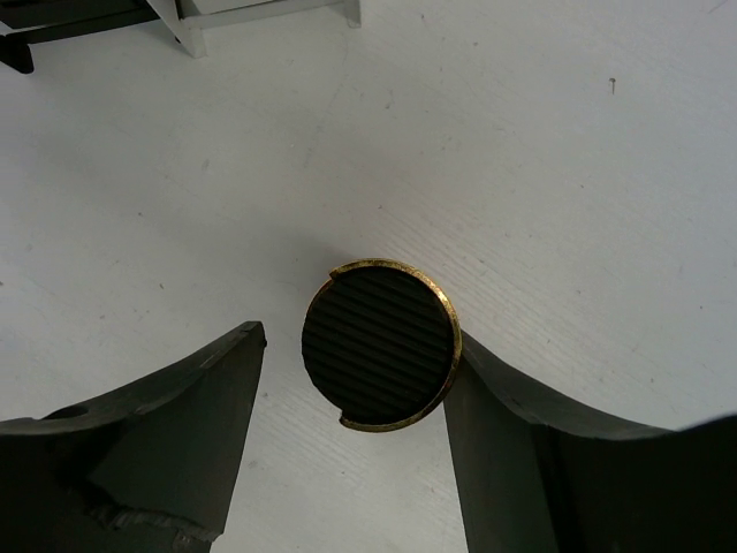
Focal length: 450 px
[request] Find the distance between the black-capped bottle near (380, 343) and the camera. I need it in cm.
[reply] 13 cm
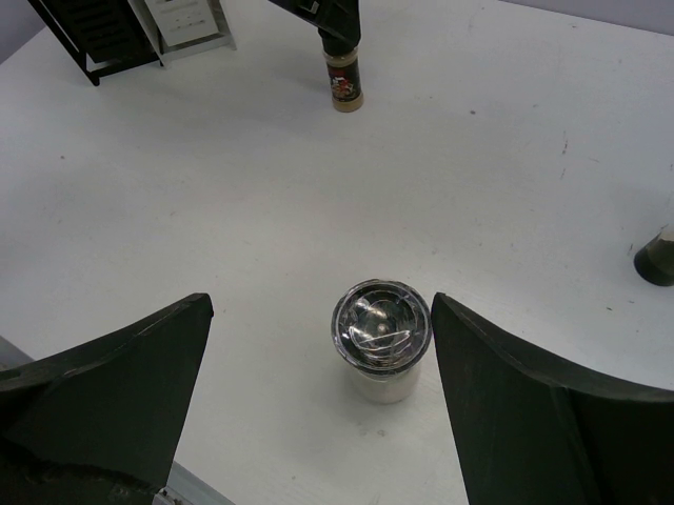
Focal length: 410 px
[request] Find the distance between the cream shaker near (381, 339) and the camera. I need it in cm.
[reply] 26 cm
